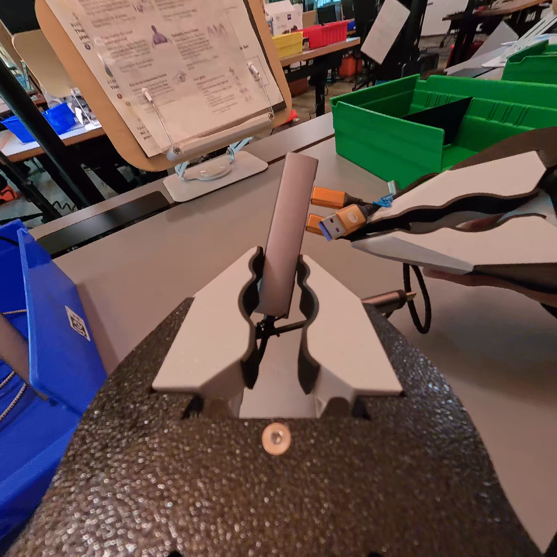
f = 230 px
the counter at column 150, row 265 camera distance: 357 mm
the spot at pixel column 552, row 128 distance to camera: 128 mm
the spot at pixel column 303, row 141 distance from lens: 616 mm
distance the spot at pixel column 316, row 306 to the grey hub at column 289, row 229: 64 mm
